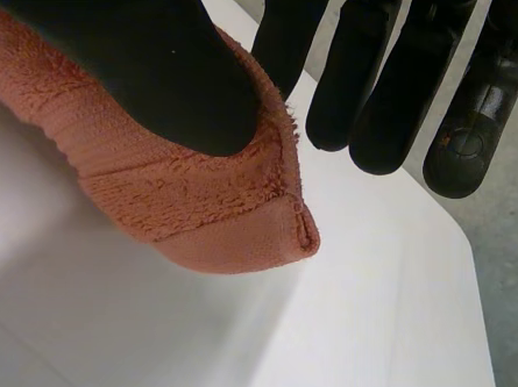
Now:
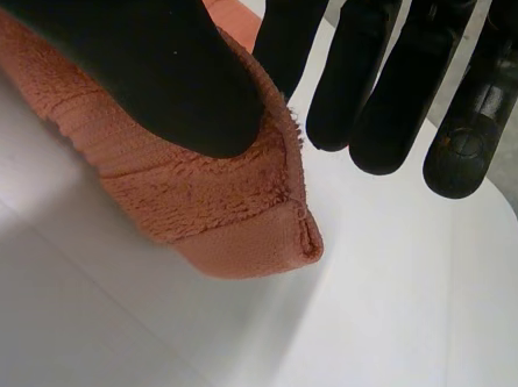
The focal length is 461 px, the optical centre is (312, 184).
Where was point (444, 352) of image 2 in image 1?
out of view
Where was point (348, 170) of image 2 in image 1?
hidden
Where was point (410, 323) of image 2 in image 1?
[350, 360]
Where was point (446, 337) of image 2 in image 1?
[387, 373]
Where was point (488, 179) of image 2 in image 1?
[443, 209]
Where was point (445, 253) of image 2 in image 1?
[392, 287]
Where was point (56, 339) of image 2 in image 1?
out of view
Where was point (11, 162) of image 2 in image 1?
out of view
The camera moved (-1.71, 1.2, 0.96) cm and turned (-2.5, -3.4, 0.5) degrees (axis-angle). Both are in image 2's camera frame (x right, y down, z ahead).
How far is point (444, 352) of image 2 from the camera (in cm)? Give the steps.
In image 1: out of view, so can't triangulate
Estimated depth ≈ 27.2 cm
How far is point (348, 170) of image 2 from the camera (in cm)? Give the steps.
In image 1: hidden, so can't triangulate
Estimated depth ≈ 33.6 cm
